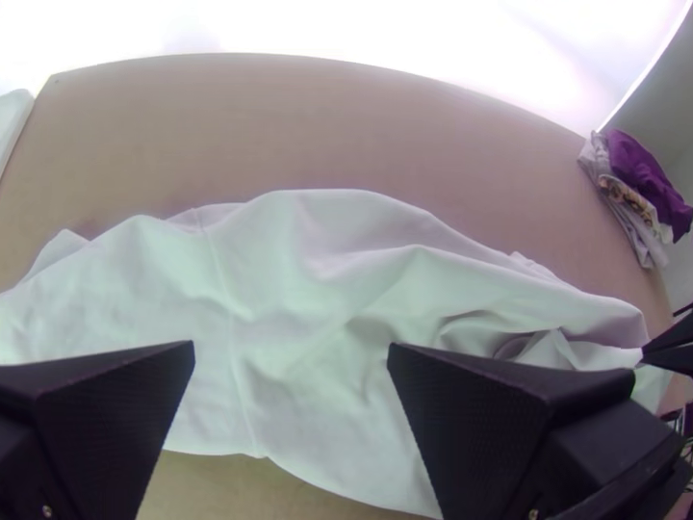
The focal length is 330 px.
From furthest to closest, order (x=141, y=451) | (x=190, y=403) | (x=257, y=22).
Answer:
(x=257, y=22) → (x=190, y=403) → (x=141, y=451)

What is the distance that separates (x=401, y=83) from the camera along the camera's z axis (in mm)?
435

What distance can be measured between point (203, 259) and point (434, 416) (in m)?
0.178

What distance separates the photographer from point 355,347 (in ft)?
0.708

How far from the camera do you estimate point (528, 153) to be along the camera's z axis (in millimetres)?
465

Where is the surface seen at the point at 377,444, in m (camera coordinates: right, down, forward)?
(0.025, 0.123, 0.198)

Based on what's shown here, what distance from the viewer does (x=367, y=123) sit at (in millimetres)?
362

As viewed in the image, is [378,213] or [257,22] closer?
[378,213]

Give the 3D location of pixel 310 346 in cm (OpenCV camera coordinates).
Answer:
(-2.2, 5.6, 20.9)

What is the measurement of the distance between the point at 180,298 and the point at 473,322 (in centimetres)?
20.8

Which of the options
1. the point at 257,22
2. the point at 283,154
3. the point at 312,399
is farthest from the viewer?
the point at 257,22

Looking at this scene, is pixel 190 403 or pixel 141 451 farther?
pixel 190 403

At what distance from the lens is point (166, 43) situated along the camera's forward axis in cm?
33.6

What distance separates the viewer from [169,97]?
0.990ft

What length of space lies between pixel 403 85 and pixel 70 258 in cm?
45.8

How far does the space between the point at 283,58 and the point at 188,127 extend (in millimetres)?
190

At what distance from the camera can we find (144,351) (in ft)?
0.234

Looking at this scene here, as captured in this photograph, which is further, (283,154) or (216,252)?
(283,154)

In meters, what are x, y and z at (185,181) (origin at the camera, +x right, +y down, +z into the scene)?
(-0.139, -0.070, 0.260)

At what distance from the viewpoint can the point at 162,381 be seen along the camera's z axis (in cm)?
7.5

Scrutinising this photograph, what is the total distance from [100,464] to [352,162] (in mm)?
319

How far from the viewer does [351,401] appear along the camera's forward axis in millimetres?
209

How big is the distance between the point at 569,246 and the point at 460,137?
0.215 meters
